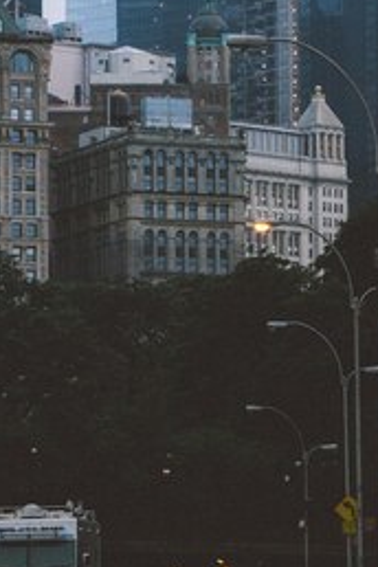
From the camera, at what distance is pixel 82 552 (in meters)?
57.1

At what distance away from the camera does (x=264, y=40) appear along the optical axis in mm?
36144

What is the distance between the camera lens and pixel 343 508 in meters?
61.8

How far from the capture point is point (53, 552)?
56.4 meters
